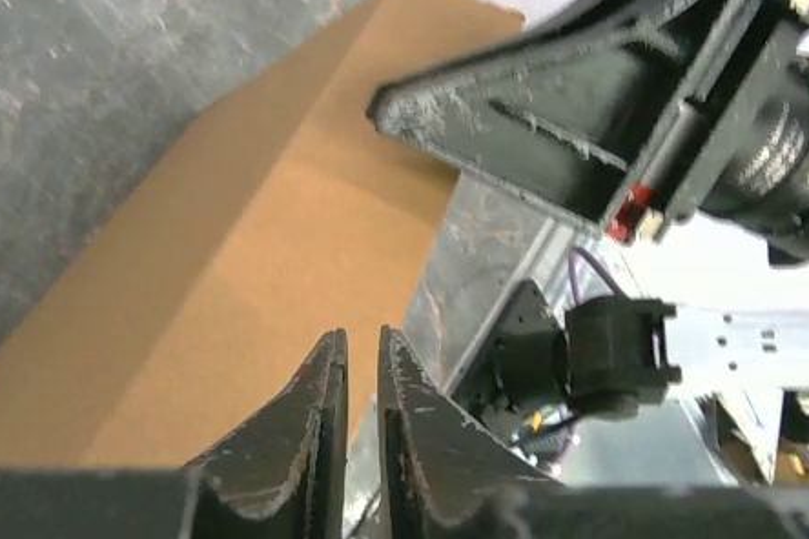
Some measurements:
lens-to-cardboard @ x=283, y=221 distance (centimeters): 23
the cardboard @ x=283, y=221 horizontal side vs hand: left
